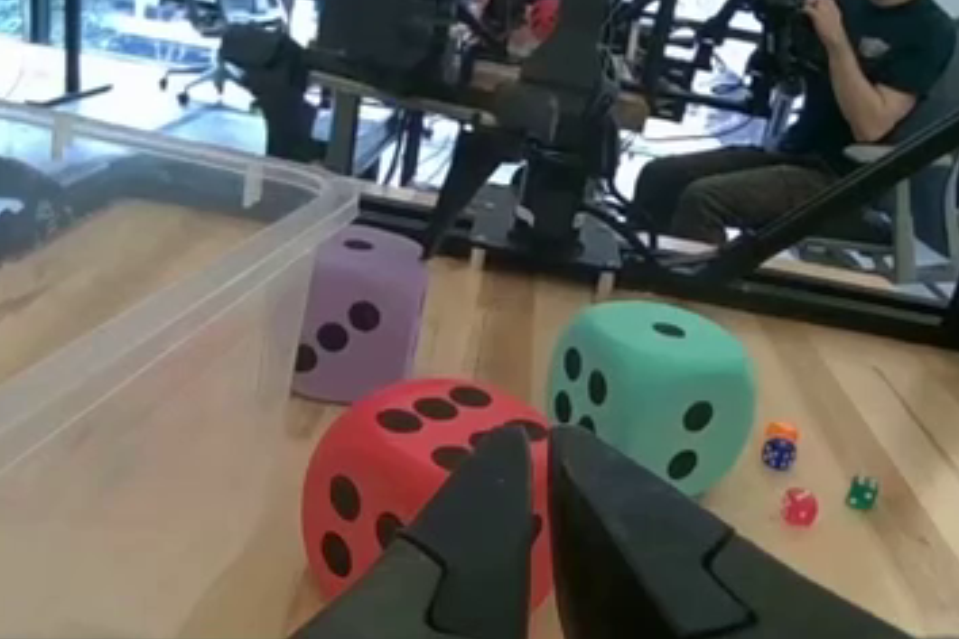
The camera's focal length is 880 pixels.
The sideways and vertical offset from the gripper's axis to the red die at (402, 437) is 3.3 centimeters left and 9.2 centimeters down.
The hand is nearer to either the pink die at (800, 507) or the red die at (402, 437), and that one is the red die.
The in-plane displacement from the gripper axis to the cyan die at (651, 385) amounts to 7.6 centimeters right and 11.8 centimeters down.
